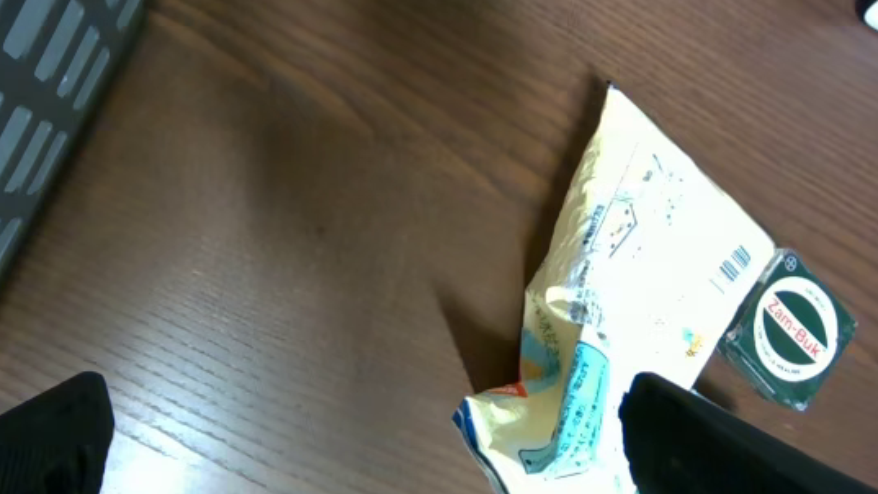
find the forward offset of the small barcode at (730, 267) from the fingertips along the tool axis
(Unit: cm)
15.4
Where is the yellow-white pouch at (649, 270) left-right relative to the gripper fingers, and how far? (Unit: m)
right by 0.136
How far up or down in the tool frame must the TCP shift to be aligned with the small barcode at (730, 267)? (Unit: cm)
down by 6.6
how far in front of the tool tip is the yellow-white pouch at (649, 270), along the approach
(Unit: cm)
14.1
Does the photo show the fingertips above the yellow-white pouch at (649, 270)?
no
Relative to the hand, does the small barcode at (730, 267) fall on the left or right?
right
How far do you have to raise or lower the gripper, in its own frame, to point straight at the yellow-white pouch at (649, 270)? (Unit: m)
down by 0.060
